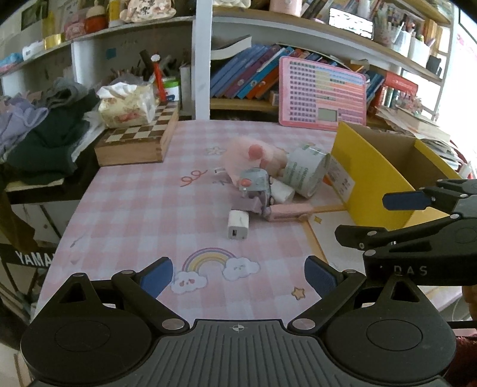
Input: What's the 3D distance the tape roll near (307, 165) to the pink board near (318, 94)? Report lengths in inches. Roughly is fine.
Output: 16 inches
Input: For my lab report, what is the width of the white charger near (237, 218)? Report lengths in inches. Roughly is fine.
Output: I'd say 1 inch.
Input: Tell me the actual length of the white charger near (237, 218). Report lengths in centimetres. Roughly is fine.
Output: I'd put the white charger near (237, 218) at 4 centimetres.
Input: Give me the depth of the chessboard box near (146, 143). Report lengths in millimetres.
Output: Roughly 386 millimetres from the viewpoint.
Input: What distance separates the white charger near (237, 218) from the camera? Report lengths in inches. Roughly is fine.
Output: It's about 11 inches away.
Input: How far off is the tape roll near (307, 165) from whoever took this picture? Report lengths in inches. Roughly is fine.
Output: Around 12 inches.
